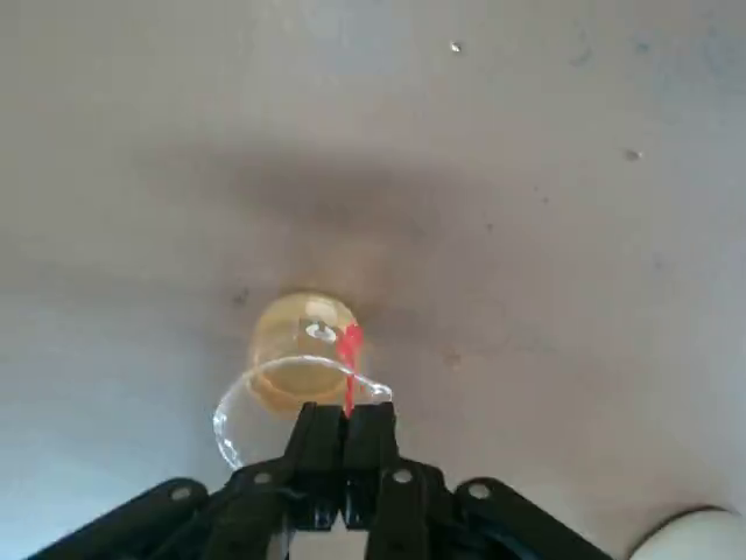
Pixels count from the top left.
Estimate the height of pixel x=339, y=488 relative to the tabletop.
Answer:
0.186 meters
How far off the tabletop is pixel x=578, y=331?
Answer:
0.000 meters
